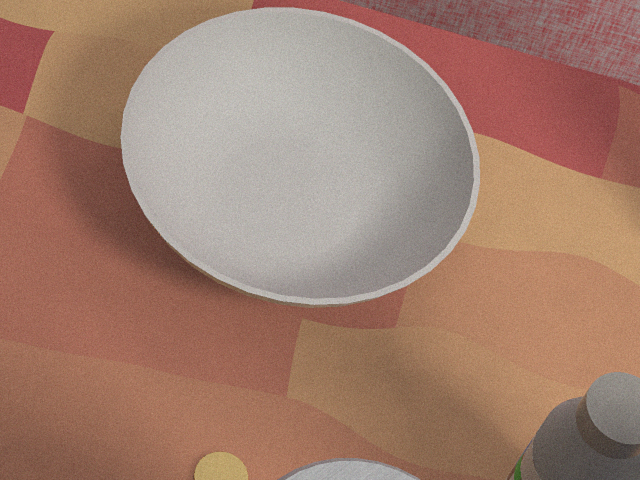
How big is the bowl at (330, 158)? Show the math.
Physical span ≈ 16.3 cm
Endpoints: (123, 158), (478, 158)
Span in the image = 478 - 123 = 355 px
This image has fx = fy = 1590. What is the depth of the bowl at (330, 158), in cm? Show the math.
Distance from the camera = focal length · physical span / span in the image = 1590 · 16.3 / 355 = 73.0 cm
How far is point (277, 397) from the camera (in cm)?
69.7
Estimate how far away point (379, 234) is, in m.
0.746
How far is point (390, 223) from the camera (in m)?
0.748
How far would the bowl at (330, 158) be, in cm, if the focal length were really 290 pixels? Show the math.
Distance from the camera = focal length · physical span / span in the image = 290 · 16.3 / 355 = 13.3 cm
